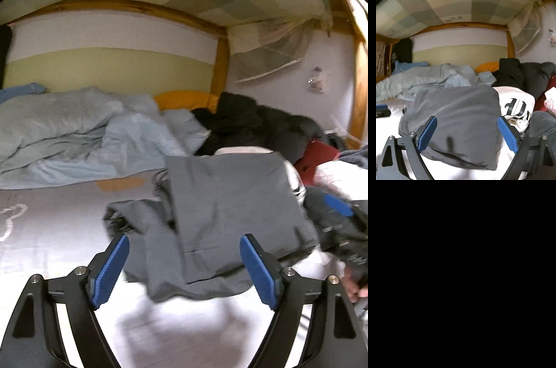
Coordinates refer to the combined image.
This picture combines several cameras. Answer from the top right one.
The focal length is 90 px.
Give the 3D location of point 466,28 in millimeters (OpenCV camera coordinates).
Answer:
(-3, -878, 980)

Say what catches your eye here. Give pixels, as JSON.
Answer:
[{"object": "folded grey garment", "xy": [456, 117]}]

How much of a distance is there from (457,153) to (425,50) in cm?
131.2

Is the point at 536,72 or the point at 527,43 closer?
the point at 536,72

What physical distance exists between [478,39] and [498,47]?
30.0 cm

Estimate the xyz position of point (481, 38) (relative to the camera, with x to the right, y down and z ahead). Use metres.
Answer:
(0.207, -0.726, 1.016)

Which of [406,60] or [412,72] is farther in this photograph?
[406,60]

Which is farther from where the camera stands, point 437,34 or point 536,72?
point 437,34

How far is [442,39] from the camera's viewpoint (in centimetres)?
102.8

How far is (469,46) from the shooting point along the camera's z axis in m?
1.049

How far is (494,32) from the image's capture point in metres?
0.985

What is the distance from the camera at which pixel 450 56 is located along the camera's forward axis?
1081mm

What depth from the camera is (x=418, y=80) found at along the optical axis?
0.726 m

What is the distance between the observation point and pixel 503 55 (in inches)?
41.87

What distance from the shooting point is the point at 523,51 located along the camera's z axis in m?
0.780

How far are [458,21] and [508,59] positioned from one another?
2.747 feet

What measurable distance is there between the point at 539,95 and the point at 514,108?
0.241 m

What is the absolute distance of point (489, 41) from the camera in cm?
102.4
